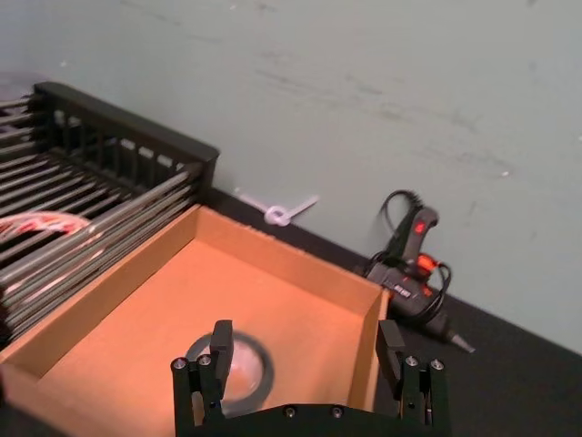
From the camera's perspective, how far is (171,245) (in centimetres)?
32.2

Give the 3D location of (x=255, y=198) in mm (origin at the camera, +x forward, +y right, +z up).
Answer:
(448, -48, 32)

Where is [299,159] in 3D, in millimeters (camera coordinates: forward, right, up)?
(402, 7, 72)

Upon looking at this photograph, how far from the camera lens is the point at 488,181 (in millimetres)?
338

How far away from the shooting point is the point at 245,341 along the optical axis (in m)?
0.259

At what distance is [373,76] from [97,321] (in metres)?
0.312

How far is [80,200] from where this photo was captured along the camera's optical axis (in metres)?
0.347

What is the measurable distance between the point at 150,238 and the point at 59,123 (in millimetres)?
212

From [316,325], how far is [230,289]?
0.083 metres

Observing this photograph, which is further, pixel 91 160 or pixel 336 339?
pixel 91 160

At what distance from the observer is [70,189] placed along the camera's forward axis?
0.366m

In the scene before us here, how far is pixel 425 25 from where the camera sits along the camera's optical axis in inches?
11.97

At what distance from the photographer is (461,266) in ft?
1.262

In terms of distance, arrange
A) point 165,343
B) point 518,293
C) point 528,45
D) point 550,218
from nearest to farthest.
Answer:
point 165,343, point 528,45, point 550,218, point 518,293

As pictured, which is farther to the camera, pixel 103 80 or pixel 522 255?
pixel 103 80

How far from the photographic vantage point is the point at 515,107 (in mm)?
305

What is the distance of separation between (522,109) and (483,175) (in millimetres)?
64

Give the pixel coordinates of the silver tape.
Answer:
[231, 365]
